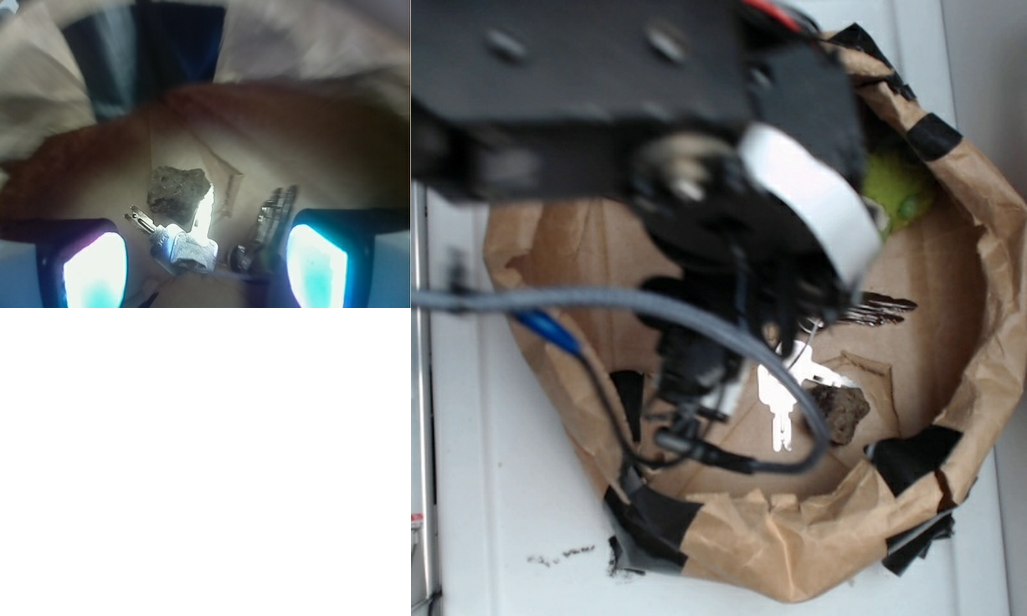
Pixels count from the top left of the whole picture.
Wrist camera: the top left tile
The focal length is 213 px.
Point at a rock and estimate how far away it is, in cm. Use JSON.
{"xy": [176, 191], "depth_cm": 10.9}
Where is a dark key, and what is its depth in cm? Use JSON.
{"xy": [269, 221], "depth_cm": 12.8}
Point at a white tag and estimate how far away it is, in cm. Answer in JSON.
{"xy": [186, 247], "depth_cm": 12.2}
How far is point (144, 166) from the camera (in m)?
0.134
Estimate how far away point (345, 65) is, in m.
0.055
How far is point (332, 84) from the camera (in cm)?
6.0
